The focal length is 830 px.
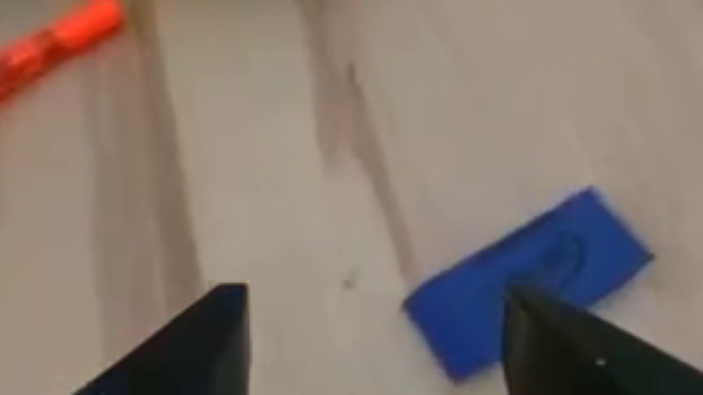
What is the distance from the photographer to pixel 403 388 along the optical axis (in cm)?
17.3

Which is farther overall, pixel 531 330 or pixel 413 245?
pixel 413 245

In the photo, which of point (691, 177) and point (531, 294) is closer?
point (531, 294)

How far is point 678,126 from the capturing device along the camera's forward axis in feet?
0.65

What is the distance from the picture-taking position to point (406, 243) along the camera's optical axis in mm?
188

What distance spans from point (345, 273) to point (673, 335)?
0.07m

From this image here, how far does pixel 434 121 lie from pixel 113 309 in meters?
0.09

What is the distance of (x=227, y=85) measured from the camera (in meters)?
0.21

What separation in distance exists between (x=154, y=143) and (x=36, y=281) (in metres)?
0.04

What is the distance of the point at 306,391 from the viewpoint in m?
0.17

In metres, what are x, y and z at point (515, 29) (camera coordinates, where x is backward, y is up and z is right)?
(-0.213, 0.043, 0.042)

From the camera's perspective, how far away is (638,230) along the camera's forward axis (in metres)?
0.19

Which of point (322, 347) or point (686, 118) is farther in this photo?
point (686, 118)

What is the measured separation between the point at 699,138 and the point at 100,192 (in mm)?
142

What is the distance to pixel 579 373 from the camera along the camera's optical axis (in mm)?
84

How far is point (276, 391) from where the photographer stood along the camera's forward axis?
6.87 inches

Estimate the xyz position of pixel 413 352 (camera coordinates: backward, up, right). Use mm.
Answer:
(-176, -33, 13)
